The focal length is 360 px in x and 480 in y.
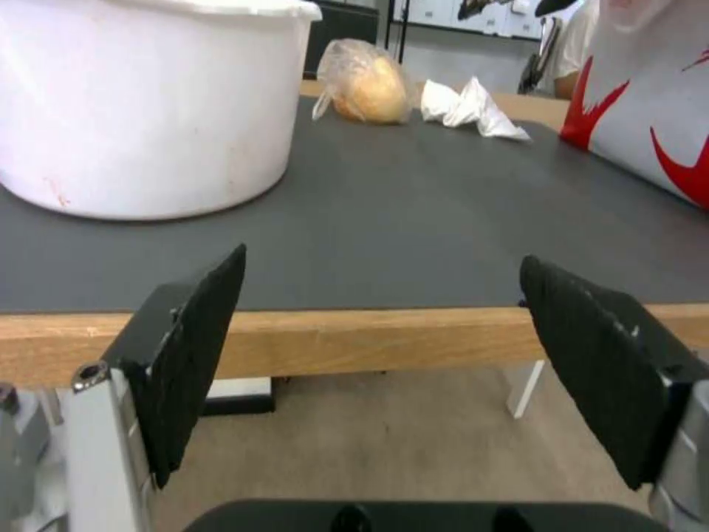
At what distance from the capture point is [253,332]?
6.20 inches

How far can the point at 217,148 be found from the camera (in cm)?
19.6

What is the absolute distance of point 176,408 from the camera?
0.278ft

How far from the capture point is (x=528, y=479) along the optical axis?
102.8 cm

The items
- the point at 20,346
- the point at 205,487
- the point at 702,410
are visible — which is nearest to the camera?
the point at 702,410

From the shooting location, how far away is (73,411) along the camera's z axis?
0.067m

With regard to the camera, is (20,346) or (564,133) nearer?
(20,346)

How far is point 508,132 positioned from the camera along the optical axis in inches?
18.19

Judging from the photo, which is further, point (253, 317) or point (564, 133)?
point (564, 133)

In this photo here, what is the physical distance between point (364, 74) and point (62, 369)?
357 millimetres

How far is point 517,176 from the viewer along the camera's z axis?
0.354 meters

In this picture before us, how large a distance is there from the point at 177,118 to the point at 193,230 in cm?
4.8

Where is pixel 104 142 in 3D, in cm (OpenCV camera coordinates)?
(-12.0, -4.5, 17.1)

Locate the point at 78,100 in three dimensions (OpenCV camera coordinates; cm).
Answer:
(-12.4, -5.7, 16.0)

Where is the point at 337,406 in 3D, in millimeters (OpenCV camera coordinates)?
(-53, 332, 1147)

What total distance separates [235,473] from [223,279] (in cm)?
97.6

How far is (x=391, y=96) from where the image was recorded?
42.1 centimetres

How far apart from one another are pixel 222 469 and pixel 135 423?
39.76 inches

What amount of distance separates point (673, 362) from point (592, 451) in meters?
1.338

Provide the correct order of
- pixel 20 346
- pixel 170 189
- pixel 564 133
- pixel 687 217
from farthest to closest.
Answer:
pixel 564 133, pixel 687 217, pixel 170 189, pixel 20 346

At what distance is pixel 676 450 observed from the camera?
0.071 meters

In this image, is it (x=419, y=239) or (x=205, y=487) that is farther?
(x=205, y=487)

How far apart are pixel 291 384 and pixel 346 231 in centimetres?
103.2
